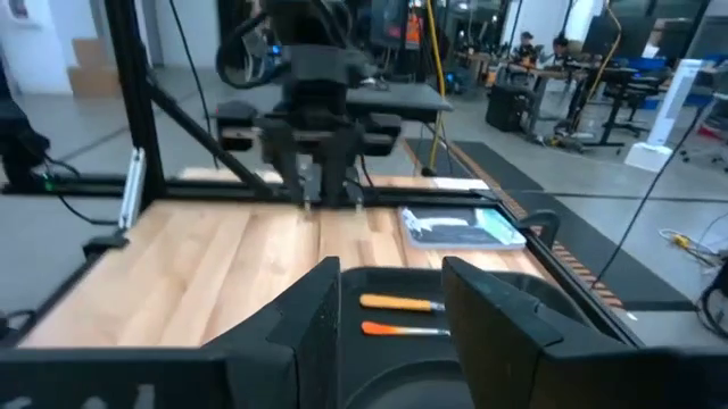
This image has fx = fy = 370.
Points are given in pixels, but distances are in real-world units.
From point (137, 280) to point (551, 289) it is sixty centimetres.
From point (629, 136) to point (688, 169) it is eighty-one centimetres.
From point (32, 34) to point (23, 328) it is five hundred twenty-one centimetres.
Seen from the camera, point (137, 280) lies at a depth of fifty-two centimetres.
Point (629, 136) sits four hundred fifty-three centimetres from the camera.
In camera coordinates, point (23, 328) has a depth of forty-three centimetres.
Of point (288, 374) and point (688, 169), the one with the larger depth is point (688, 169).
